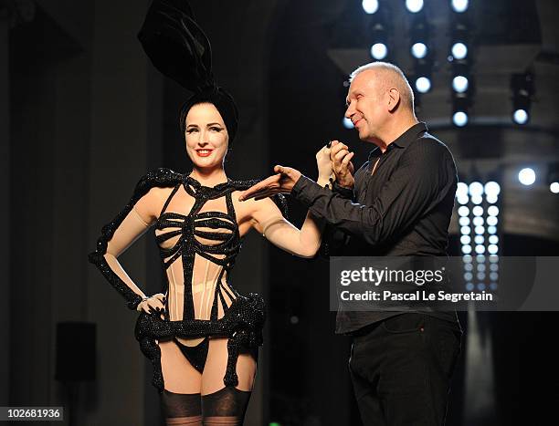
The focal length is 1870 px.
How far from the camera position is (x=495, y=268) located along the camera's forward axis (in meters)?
12.7

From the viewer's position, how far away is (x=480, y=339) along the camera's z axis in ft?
52.1

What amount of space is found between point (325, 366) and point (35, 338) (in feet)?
20.8

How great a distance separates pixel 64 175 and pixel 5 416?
9.17 feet

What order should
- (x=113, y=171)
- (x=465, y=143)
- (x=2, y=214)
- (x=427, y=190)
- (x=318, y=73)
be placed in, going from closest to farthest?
(x=427, y=190), (x=2, y=214), (x=113, y=171), (x=465, y=143), (x=318, y=73)

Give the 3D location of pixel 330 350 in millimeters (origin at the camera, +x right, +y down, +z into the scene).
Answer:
(487, 1325, 17953)

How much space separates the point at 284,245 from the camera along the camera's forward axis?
611 centimetres

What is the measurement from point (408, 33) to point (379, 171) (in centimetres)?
731

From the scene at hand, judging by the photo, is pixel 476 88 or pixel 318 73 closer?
pixel 476 88

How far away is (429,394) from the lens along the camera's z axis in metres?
5.33

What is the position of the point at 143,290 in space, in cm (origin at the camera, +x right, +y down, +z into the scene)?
(-79, 45, 1093)

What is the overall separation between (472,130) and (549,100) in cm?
71

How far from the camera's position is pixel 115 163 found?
11.4 meters

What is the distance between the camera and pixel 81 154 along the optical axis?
463 inches

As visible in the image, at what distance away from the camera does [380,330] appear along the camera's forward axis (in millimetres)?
5488

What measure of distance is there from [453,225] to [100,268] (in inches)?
312

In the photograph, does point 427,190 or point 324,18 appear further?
point 324,18

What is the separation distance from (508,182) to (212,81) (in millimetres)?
7645

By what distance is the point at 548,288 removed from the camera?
1321 cm

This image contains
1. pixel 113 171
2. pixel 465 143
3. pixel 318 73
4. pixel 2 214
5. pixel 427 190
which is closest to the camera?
pixel 427 190

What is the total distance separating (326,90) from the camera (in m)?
17.0

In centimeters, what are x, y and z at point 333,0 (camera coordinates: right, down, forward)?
(42, -166, 1460)
